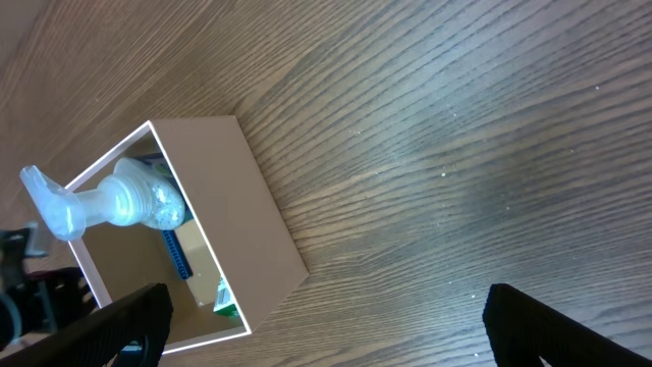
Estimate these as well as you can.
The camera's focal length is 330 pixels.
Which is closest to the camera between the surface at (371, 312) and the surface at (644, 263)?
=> surface at (644, 263)
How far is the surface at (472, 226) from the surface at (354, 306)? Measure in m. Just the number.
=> 0.143
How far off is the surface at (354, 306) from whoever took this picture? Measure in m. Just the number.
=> 0.335
